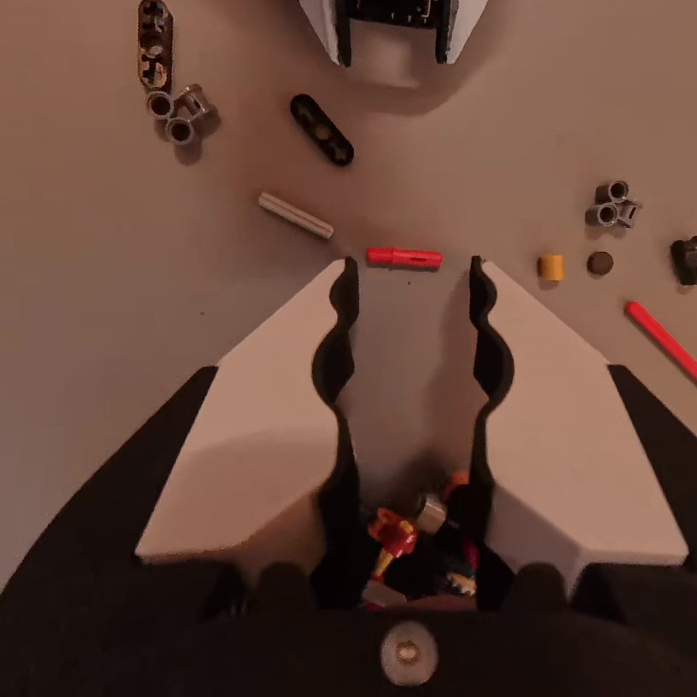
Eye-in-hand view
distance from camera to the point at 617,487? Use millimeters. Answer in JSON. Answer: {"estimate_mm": 68}
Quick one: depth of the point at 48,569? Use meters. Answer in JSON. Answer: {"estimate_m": 0.068}
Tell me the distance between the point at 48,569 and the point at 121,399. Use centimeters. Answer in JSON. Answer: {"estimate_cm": 10.3}
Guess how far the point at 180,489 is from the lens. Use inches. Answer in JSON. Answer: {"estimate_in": 3.0}
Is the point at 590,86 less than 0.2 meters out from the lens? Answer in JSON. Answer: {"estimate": true}
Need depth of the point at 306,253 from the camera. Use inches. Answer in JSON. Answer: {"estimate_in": 6.1}
